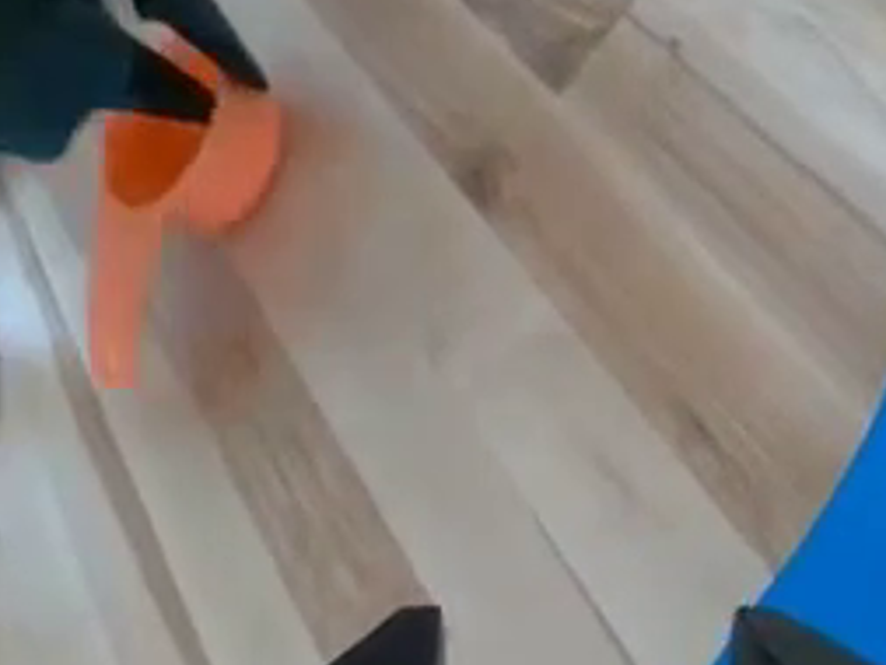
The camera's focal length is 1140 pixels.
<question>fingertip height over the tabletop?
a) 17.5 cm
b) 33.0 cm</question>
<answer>a</answer>
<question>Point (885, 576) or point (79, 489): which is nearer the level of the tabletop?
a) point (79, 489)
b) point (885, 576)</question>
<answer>a</answer>
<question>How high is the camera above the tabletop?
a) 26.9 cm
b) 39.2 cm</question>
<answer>a</answer>
